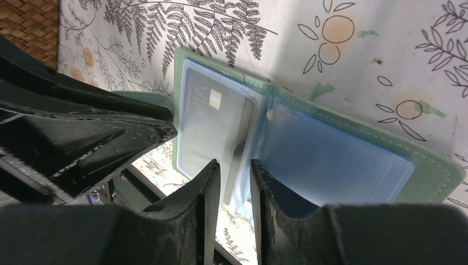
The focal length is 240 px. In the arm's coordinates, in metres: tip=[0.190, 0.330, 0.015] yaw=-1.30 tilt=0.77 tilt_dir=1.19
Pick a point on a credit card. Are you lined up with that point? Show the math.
Credit card: pixel (214, 132)
Where the gripper would land if it went straight down: (239, 161)
Gap right in the image ≈ -0.020 m
Gap up in the image ≈ 0.015 m
Image right, in the arm's axes = (cos(yaw), sin(yaw)) = (cos(-1.30), sin(-1.30)) = (0.267, -0.964)
Image up, in the arm's axes = (-sin(yaw), cos(yaw)) = (0.964, 0.267)
Move = gap right × image right + gap up × image up = -0.020 × (0.267, -0.964) + 0.015 × (0.964, 0.267) = (0.009, 0.023) m
Target = tip + move = (0.190, 0.330) + (0.009, 0.023) = (0.199, 0.353) m
Distance to move = √(0.009² + 0.023²) = 0.025 m
Lined up (within 0.02 m)? 0.025 ≥ 0.02, so no
